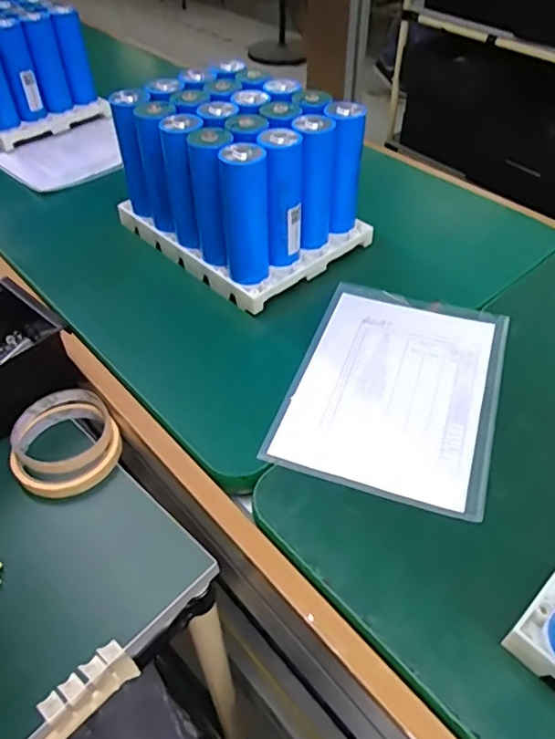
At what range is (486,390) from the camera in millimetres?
473

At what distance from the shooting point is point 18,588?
409 mm

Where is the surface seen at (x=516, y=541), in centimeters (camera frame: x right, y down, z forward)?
(15.8, 11.4, 37.1)

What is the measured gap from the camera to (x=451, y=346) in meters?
0.511

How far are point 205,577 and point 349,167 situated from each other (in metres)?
0.398

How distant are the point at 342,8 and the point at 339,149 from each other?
0.366m

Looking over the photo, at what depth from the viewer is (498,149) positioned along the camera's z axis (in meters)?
2.085

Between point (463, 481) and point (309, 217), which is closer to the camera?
point (463, 481)

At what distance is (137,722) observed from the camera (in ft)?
2.682

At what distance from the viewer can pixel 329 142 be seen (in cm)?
51.1

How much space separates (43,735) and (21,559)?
12.3cm

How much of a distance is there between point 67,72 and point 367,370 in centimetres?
64.6

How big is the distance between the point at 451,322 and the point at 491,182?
1.886 m

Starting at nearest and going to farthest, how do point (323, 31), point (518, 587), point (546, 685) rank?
point (546, 685) < point (518, 587) < point (323, 31)

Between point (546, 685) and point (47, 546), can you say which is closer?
point (546, 685)

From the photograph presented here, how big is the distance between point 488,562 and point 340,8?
2.403 ft

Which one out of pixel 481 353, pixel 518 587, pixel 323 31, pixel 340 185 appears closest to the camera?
pixel 518 587

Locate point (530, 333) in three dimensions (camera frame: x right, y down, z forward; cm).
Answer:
(23.6, -3.4, 52.2)

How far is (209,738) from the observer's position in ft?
2.722

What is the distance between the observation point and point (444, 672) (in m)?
0.323

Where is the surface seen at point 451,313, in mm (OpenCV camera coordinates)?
(171, -55, 549)

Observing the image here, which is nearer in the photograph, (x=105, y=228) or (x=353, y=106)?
(x=353, y=106)

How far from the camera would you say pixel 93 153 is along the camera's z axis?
783 mm
